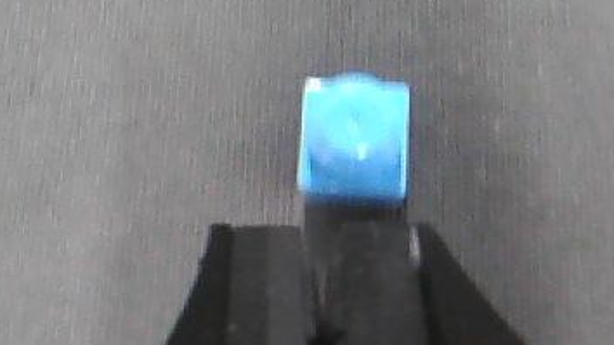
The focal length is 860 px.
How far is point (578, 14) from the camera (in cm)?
29.2
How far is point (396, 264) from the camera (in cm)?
10.4
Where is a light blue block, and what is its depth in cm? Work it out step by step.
Position in the image: (352, 153)
Endpoints: (351, 201), (356, 73)
Size in pixels = √((356 − 351)² + (201 − 73)²) = 128 px
Actual size ≈ 3.8 cm
Depth = focal length × actual size / size in pixels = 860 × 3.8 / 128 = 25.5 cm
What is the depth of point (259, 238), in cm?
11.0
